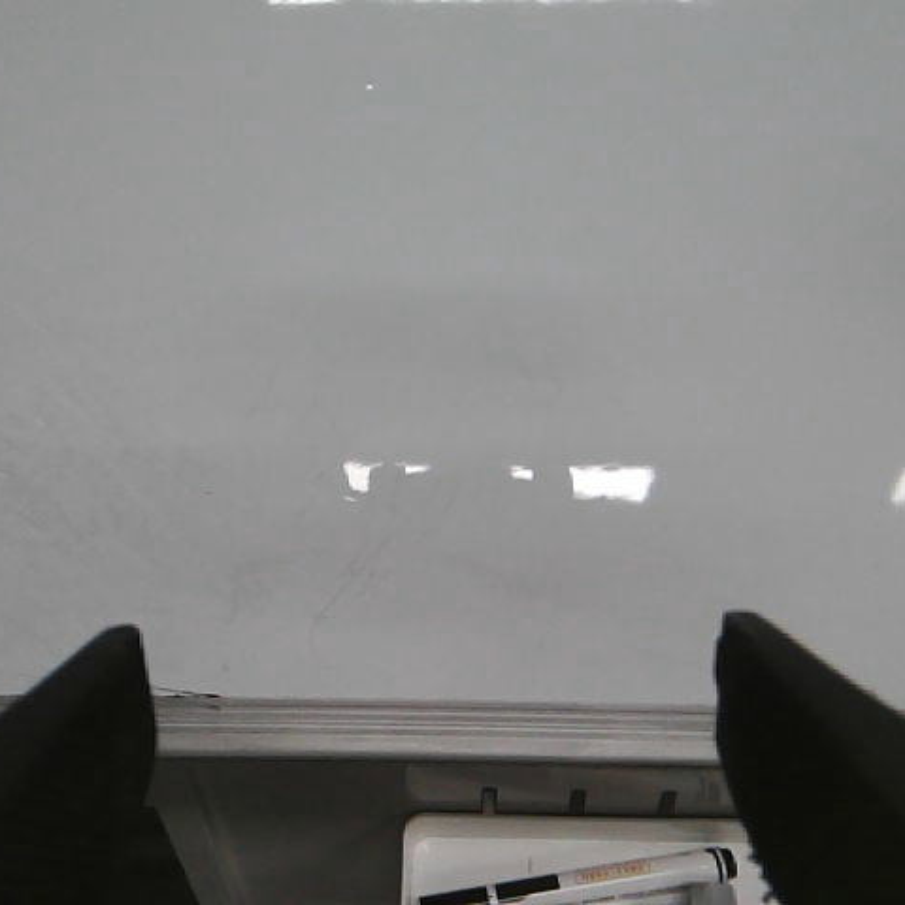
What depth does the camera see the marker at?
41.7 centimetres
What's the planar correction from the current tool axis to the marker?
right: 12.4 centimetres; down: 25.7 centimetres
